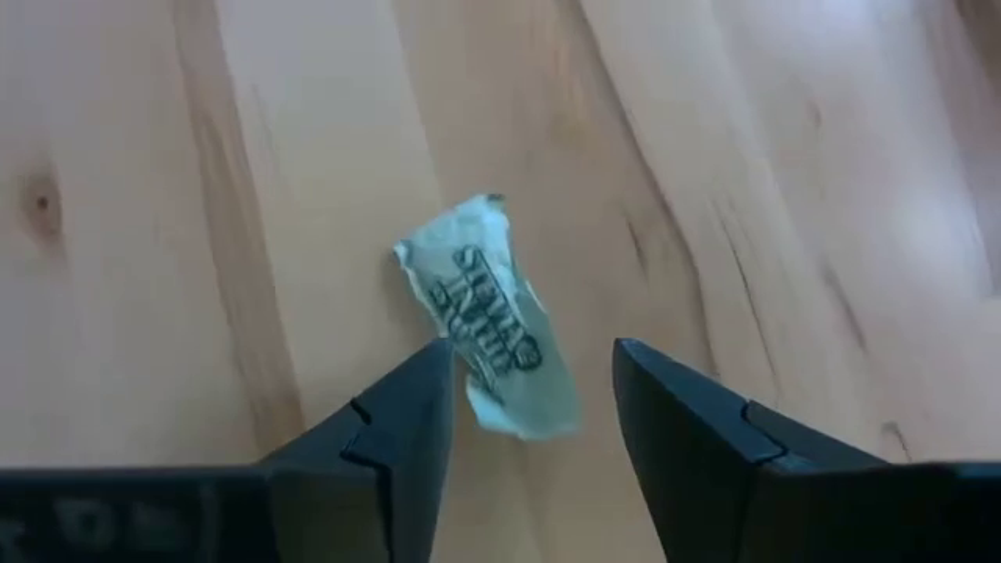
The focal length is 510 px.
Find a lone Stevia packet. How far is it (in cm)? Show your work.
Pixel: (488, 318)
Edge pixels: (444, 212), (532, 440)
Span in the image = sqrt((532 - 444)**2 + (440 - 212)**2) = 244 px
True span ~ 5.6 cm
Depth = focal length * true span / span in the image = 510 * 5.6 / 244 = 11.7 cm
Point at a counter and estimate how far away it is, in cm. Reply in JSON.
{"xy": [141, 235], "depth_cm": 12.0}
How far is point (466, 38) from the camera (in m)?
0.136
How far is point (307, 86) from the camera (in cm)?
13.0
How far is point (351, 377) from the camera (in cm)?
11.8
